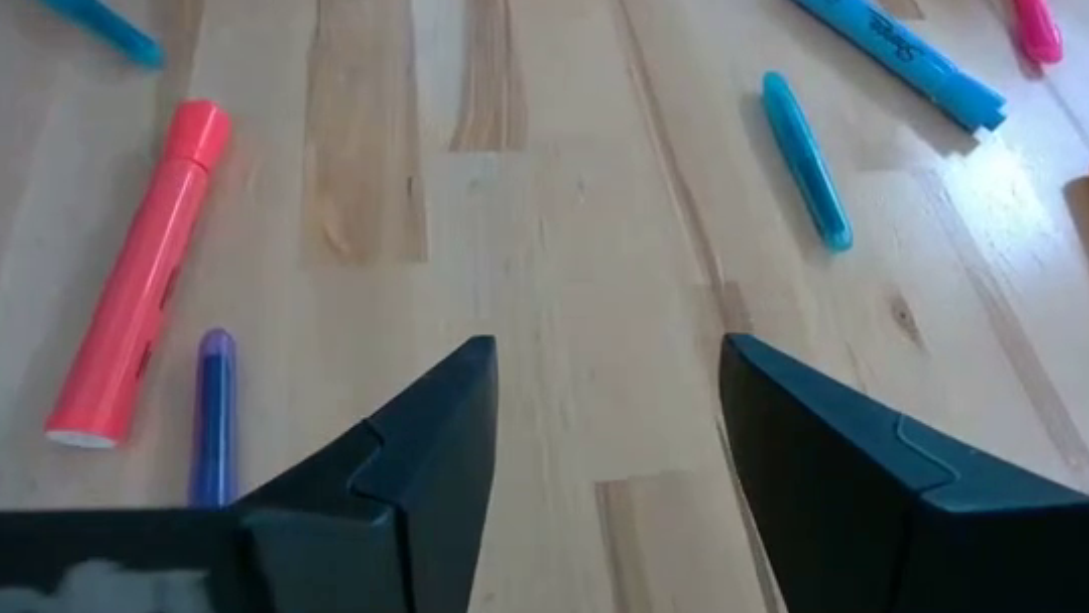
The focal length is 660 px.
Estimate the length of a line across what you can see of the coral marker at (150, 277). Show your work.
Physical size ≈ 11.9 cm
Edges: (81, 444), (220, 109)
Size in pixels = sqrt((220 - 81)^2 + (444 - 109)^2) = 363 px
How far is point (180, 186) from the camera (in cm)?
21.6
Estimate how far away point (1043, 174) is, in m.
0.295
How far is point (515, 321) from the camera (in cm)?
22.3
